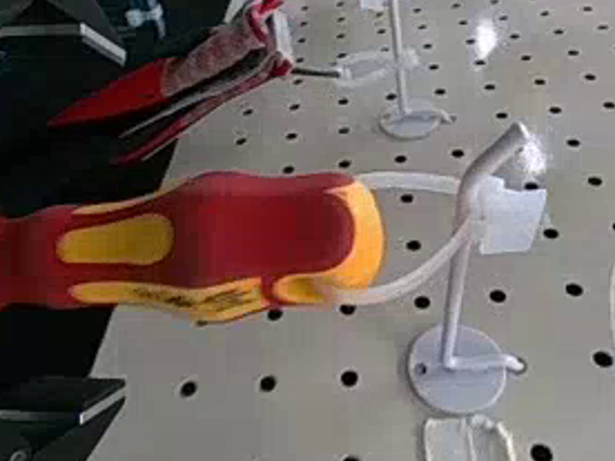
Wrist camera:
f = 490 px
[request] How far off is the point at (145, 179) from whoever took this picture, in centimeters?
[reply] Roughly 26.4 cm.
[request] What's the depth to the hook located at (455, 279), in centimeters?
[reply] Approximately 12.4 cm.
[request] does the screwdriver located at (252, 223) exceed 5 cm in distance from the camera
(yes/no)
[reply] yes
[request] Distance from the screwdriver located at (252, 223) to the hook located at (455, 279), in centimeters?
[reply] They're about 5.9 cm apart.
[request] which of the point at (513, 12) and the point at (533, 143) does the camera see from farther away
[reply] My answer is the point at (513, 12).
[request] What's the depth of the point at (148, 364) in this frame, in centimeters?
[reply] The camera is 18.7 cm from the point at (148, 364).
[request] Tell me the distance between the camera and the point at (177, 243). (Unit: centimeters)
[reply] That's 9.5 cm.
[request] How far away does the point at (328, 163) sit from the point where this was shot, in centimeters?
[reply] It's roughly 24.9 cm from the lens.
